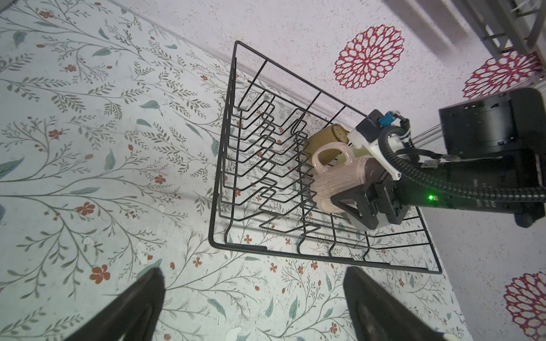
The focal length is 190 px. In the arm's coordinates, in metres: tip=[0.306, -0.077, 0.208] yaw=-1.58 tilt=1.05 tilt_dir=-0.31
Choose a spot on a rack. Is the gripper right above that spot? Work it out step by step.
Rack: at (268, 219)
Spot straight below the gripper: (182, 282)
Gap right in the picture ≈ 0.136 m
Gap up in the picture ≈ 0.096 m
Picture right, in the arm's axes = (cos(yaw), sin(yaw)) = (cos(-1.58), sin(-1.58)) = (-0.009, -1.000)
Picture up, in the arm's axes = (-sin(yaw), cos(yaw)) = (1.000, -0.009)
Move = gap right × picture right + gap up × picture up = 0.136 × (-0.009, -1.000) + 0.096 × (1.000, -0.009) = (0.095, -0.137) m
Goal = tip + move = (0.306, -0.077) + (0.095, -0.137) = (0.401, -0.214) m
Distance to move = √(0.095² + (-0.137)²) = 0.167 m
Lined up (within 0.02 m)? 0.167 ≥ 0.02, so no
